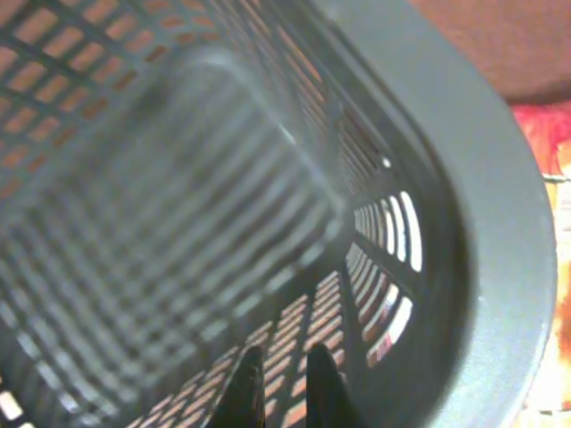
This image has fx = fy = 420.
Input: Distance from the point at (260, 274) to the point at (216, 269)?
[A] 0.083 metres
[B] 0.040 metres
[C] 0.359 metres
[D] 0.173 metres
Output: B
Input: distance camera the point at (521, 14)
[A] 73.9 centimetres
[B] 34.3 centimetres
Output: B
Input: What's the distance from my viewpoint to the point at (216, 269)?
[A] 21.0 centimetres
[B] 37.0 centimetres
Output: B
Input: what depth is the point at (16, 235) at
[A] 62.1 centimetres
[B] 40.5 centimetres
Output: B
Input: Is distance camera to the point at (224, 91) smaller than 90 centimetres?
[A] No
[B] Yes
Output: B
